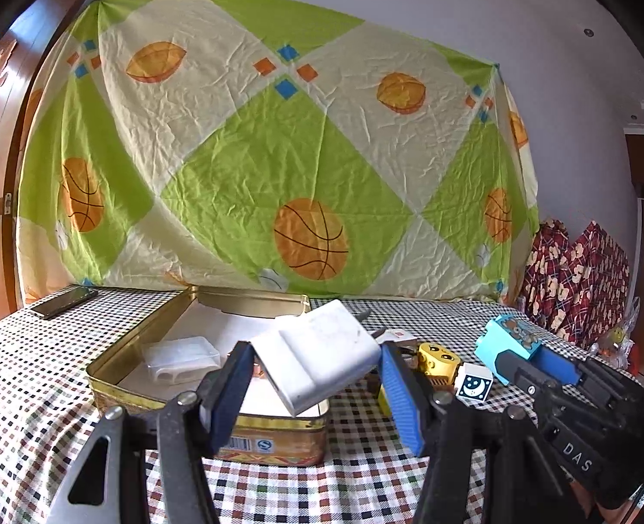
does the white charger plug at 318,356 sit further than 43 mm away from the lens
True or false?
true
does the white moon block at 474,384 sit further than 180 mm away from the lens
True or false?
true
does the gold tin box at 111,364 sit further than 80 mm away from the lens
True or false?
true
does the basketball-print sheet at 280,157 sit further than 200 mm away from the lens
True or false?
true
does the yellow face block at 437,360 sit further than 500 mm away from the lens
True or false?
false
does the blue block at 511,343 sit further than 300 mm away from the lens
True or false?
false
